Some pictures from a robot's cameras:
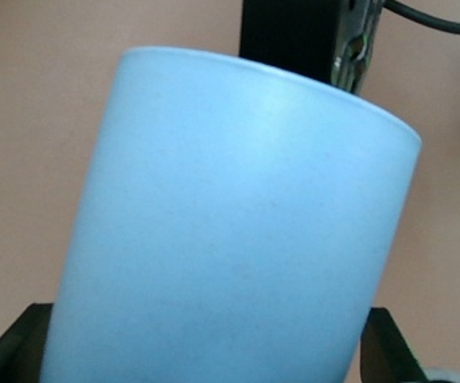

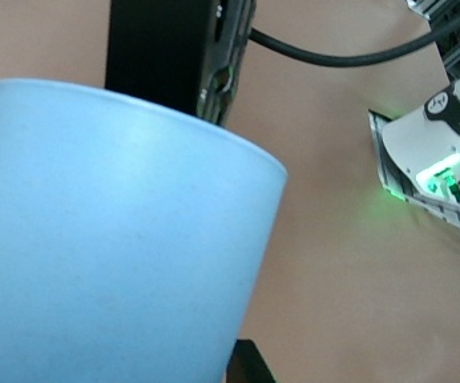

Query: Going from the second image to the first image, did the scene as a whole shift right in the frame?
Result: yes
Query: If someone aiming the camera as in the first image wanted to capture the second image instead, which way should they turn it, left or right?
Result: right
